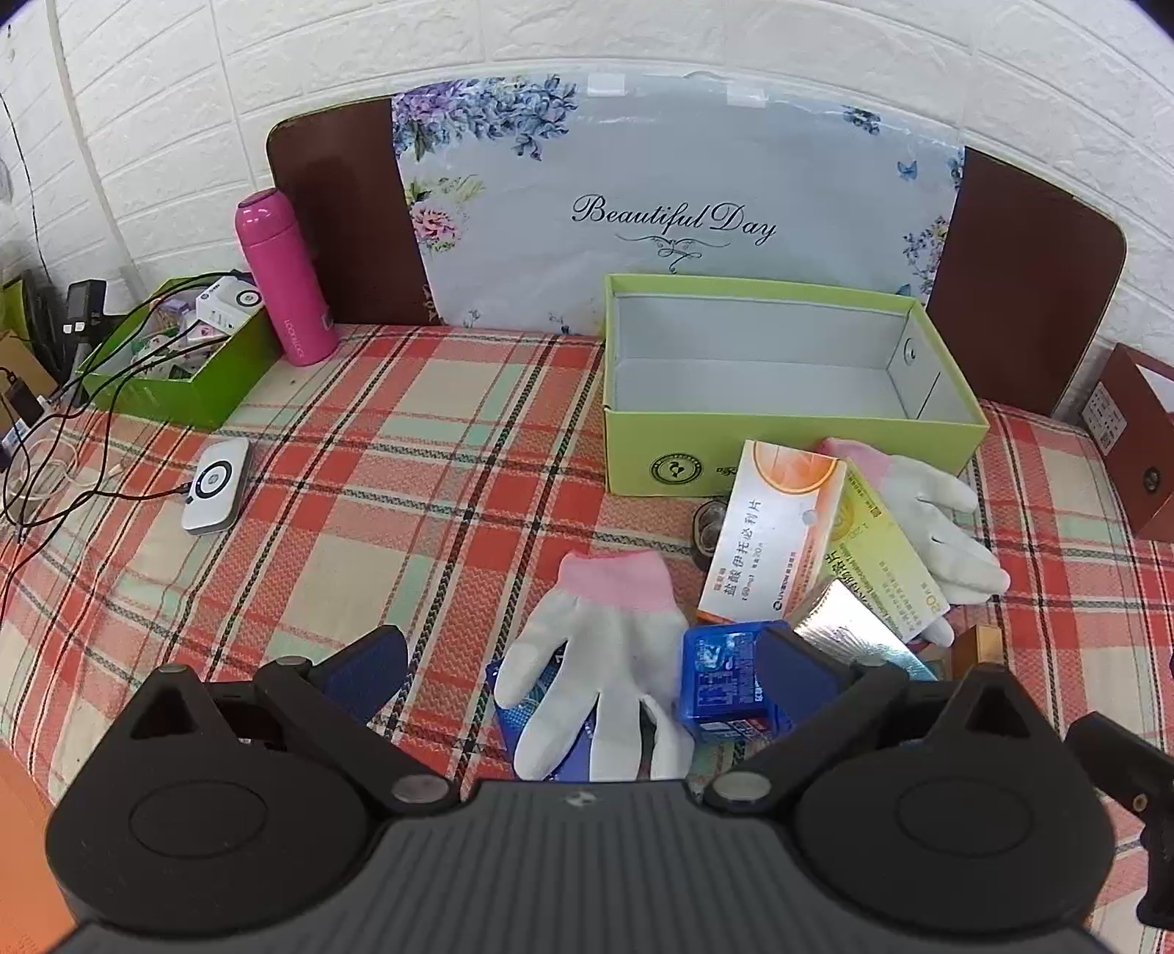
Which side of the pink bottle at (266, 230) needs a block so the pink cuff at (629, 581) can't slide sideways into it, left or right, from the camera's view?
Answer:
right
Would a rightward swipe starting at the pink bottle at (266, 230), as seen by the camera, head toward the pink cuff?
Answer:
yes
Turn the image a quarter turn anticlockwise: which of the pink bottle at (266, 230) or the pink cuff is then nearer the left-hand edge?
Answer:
the pink bottle
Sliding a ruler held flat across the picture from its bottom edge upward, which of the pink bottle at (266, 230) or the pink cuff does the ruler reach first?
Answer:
the pink cuff
